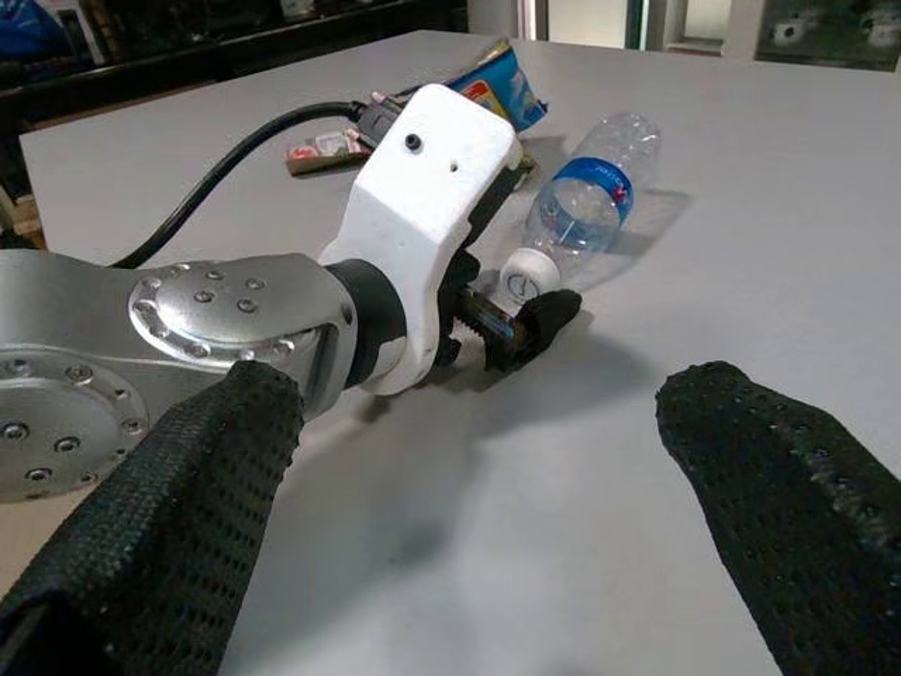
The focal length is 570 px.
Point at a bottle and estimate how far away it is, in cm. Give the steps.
Position in the image: (577, 217)
Endpoints: (543, 188), (620, 232)
Span in pixels = sqrt((620 - 543)^2 + (232 - 188)^2) = 89 px
True span ≈ 5.4 cm
Distance = focal length * true span / span in pixels = 570 * 5.4 / 89 = 34.6 cm
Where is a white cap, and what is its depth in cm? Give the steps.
Position in the image: (530, 273)
Endpoints: (510, 294), (548, 256)
Span in pixels = sqrt((548 - 510)^2 + (294 - 256)^2) = 54 px
True span ≈ 2.8 cm
Distance = focal length * true span / span in pixels = 570 * 2.8 / 54 = 29.6 cm
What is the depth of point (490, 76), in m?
0.41
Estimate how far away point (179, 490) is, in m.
0.07
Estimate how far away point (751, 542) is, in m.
0.08
